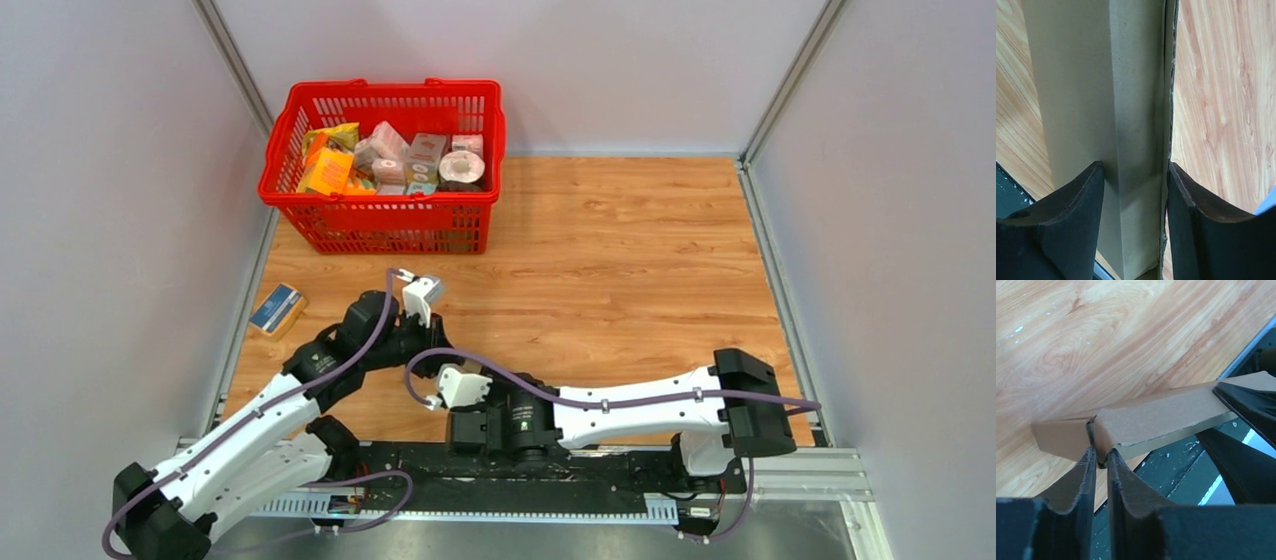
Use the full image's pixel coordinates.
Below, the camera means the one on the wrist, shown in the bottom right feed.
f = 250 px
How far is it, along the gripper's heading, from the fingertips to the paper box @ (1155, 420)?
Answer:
About 18 mm.
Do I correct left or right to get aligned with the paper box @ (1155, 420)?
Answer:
Right.
